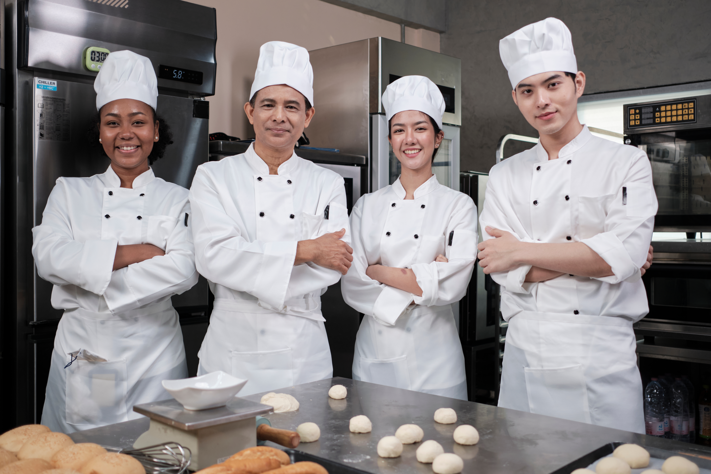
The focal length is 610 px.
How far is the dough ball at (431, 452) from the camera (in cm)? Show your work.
Endpoints: (416, 451), (444, 451)
True span ≈ 5.2 cm
Span in the image = 444 - 416 = 28 px
Distance from the camera = focal length · true span / span in the image = 610 · 5.2 / 28 = 113.3 cm
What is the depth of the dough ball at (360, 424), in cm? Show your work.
Endpoints: (349, 425), (371, 425)
True span ≈ 4.8 cm
Span in the image = 371 - 349 = 22 px
Distance from the camera = focal length · true span / span in the image = 610 · 4.8 / 22 = 133.1 cm
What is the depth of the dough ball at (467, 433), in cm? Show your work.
Endpoints: (453, 435), (479, 435)
True span ≈ 5.1 cm
Span in the image = 479 - 453 = 26 px
Distance from the camera = focal length · true span / span in the image = 610 · 5.1 / 26 = 119.7 cm
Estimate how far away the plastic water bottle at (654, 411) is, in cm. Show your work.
Endpoints: (654, 377), (654, 436)
True span ≈ 25.5 cm
Span in the image = 436 - 377 = 59 px
Distance from the camera = focal length · true span / span in the image = 610 · 25.5 / 59 = 263.6 cm
